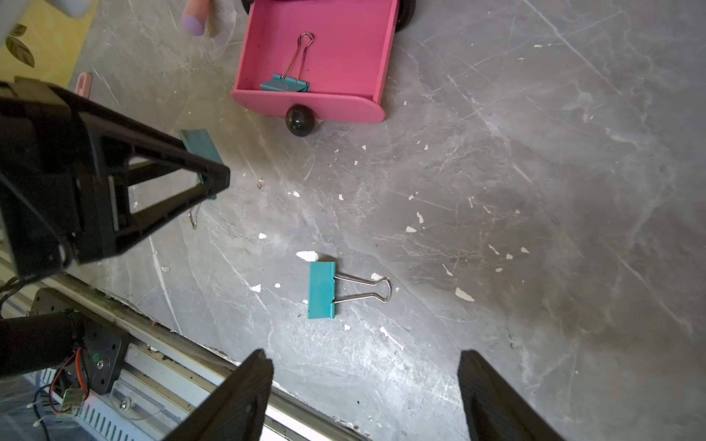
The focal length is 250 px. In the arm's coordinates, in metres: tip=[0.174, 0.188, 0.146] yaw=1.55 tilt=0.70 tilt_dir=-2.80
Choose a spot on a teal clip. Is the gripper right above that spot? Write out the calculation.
Teal clip: pixel (322, 270)
Where the gripper would land: (405, 309)
Gap right in the picture ≈ -0.079 m
Gap up in the picture ≈ 0.032 m
Picture right, in the arm's axes = (cos(yaw), sin(yaw)) = (cos(1.55), sin(1.55)) = (0.021, 1.000)
Picture up, in the arm's axes = (-sin(yaw), cos(yaw)) = (-1.000, 0.021)
Move = gap right × picture right + gap up × picture up = -0.079 × (0.021, 1.000) + 0.032 × (-1.000, 0.021) = (-0.034, -0.078) m
Target = tip + move = (0.174, 0.188) + (-0.034, -0.078) = (0.140, 0.110) m
Length of the move = √((-0.034)² + (-0.078)²) = 0.085 m
Lined up (within 0.02 m)? 0.085 ≥ 0.02, so no
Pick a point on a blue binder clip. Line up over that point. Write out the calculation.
Blue binder clip: pixel (283, 83)
Where the gripper would land: (405, 309)
Gap right in the picture ≈ -0.133 m
Gap up in the picture ≈ 0.232 m
Picture right, in the arm's axes = (cos(yaw), sin(yaw)) = (cos(1.55), sin(1.55)) = (0.021, 1.000)
Picture up, in the arm's axes = (-sin(yaw), cos(yaw)) = (-1.000, 0.021)
Move = gap right × picture right + gap up × picture up = -0.133 × (0.021, 1.000) + 0.232 × (-1.000, 0.021) = (-0.235, -0.128) m
Target = tip + move = (0.174, 0.188) + (-0.235, -0.128) = (-0.061, 0.060) m
Length of the move = √((-0.235)² + (-0.128)²) = 0.268 m
Lined up already (within 0.02 m)? 0.268 ≥ 0.02, so no
